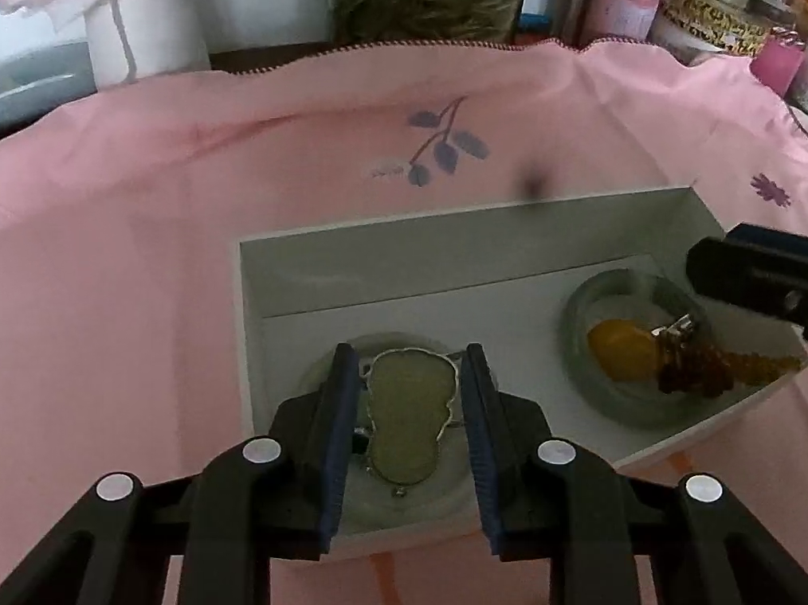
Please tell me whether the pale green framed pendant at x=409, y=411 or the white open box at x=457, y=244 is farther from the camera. the white open box
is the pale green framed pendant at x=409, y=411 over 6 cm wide no
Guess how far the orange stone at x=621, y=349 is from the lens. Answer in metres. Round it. 0.16 m
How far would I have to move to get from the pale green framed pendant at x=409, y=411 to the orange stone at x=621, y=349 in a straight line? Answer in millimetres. 79 mm
